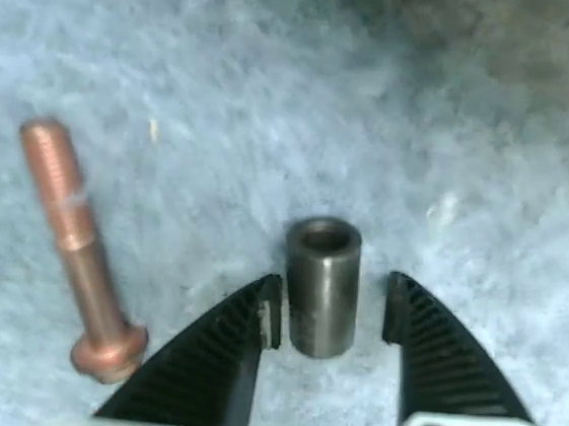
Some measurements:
> Give the true size of the loose sleeve at <323, 285> along its longest axis.
It comes to about 3.7 centimetres.
> Give your best guess for how wide the loose sleeve at <323, 285> is.
I'd put it at 1.7 centimetres.
